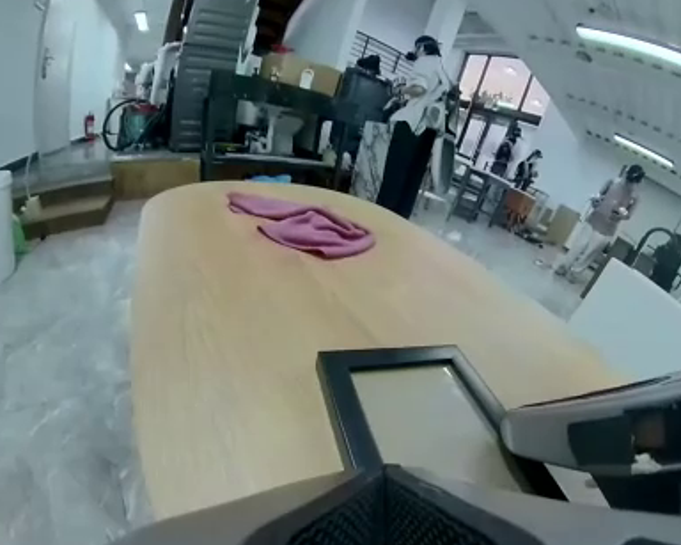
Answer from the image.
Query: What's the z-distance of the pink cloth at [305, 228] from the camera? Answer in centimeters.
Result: ~34.9 cm.
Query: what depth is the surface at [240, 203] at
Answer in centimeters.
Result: ~41.1 cm.
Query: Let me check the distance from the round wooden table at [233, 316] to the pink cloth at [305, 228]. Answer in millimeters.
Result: ~182 mm.
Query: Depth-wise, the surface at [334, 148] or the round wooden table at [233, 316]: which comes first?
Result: The round wooden table at [233, 316].
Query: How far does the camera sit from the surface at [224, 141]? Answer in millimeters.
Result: ~2212 mm.
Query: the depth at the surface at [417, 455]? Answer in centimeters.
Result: ~10.9 cm.
